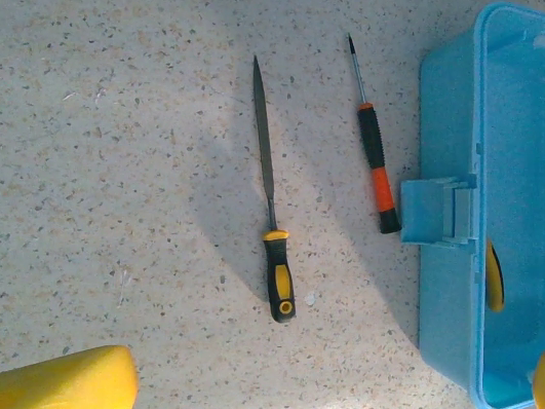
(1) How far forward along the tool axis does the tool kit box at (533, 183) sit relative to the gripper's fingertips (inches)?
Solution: 10.8 inches
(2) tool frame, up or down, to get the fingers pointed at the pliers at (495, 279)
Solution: down
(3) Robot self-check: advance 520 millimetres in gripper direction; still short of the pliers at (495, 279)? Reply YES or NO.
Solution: NO
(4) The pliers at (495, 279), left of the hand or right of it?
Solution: right
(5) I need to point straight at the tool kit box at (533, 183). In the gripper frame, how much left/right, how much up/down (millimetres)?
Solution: right 181 millimetres, then down 59 millimetres
